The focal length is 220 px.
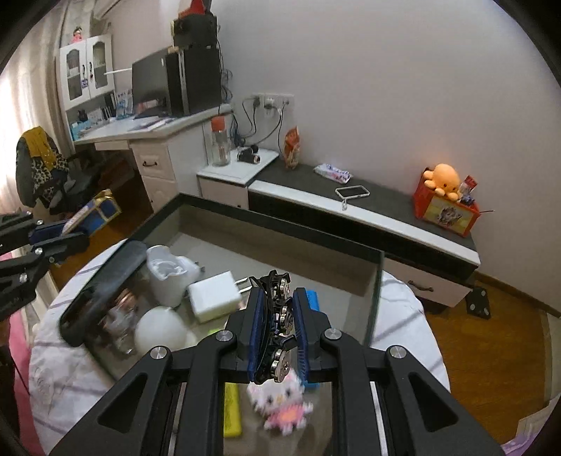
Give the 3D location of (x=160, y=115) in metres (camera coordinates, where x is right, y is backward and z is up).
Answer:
(-0.675, -0.975, 0.730)

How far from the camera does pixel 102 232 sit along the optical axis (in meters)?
1.340

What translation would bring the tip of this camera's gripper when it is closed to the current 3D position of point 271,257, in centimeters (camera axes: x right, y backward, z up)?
(-0.7, -14.0, 1.5)

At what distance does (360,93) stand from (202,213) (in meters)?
0.968

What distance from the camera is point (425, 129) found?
752mm

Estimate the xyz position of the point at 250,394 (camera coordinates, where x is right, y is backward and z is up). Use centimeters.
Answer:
(-2.2, -14.5, -12.7)

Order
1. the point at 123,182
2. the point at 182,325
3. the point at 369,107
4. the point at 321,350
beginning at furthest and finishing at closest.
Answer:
1. the point at 123,182
2. the point at 369,107
3. the point at 182,325
4. the point at 321,350

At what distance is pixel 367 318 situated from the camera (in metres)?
0.175

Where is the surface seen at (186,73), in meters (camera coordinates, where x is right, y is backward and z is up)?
(-0.420, -0.726, 0.781)

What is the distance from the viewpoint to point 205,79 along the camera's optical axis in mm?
841

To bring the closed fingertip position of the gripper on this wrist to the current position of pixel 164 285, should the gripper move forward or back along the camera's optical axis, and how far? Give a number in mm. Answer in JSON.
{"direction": "forward", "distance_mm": 61}

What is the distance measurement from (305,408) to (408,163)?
1140mm

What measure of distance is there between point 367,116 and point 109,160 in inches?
89.87

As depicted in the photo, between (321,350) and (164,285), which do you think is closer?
(321,350)

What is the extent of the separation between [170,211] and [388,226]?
80.8 centimetres

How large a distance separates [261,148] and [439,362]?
1278mm

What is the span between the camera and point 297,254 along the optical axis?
25.6 cm

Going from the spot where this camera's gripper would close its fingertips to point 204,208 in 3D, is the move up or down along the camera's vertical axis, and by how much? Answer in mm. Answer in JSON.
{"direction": "up", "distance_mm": 79}

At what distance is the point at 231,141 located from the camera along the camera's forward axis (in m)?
1.173

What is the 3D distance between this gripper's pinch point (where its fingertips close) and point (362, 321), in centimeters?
11.0

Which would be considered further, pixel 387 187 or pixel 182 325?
pixel 387 187

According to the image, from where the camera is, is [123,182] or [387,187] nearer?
[387,187]

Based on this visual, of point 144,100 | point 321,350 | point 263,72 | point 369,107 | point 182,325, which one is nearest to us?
point 321,350

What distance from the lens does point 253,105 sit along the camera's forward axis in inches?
40.84

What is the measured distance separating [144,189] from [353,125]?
183.9 centimetres

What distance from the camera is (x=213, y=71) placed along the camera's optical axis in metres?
0.850

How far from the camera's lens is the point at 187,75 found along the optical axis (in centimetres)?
73.1
